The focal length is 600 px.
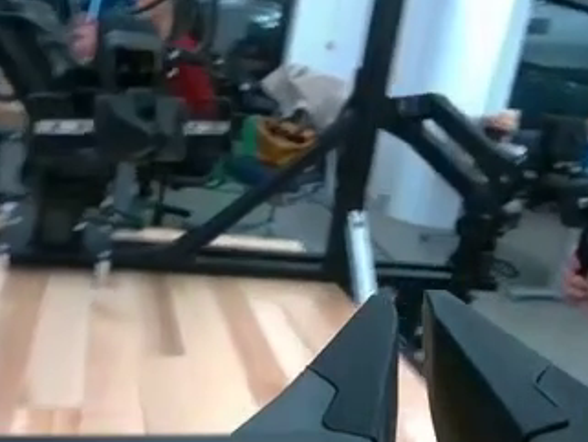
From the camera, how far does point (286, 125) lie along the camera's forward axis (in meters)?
3.221

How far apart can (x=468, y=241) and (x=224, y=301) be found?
0.426m

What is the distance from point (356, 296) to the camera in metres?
0.796

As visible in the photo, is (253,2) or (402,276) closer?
(402,276)

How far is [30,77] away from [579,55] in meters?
4.760

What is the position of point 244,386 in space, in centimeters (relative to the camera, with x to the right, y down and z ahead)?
(-4.3, 14.9, 54.4)

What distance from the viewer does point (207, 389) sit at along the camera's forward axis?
1.735 feet

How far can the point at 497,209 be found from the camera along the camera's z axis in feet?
2.962

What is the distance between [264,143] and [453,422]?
122.90 inches

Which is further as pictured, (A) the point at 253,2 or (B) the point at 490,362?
(A) the point at 253,2

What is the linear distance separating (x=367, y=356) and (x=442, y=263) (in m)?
0.943

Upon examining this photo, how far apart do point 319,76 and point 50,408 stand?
2.979 m

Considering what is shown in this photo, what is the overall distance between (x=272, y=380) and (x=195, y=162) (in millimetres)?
228

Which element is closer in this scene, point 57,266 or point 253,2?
point 57,266

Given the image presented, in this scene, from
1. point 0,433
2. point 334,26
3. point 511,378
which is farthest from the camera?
point 334,26

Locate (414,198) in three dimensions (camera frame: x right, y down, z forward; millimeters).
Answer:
(838, -151, 4022)

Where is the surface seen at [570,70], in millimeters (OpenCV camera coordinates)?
(2234, -1213, 4561)

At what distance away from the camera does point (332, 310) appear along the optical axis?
74.8cm

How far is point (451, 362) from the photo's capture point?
81 millimetres

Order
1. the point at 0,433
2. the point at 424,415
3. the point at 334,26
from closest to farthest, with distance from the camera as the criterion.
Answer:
the point at 0,433
the point at 424,415
the point at 334,26

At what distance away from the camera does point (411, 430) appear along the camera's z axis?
1.691 feet

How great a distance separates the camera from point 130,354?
1.853 feet

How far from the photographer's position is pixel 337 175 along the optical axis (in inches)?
32.48
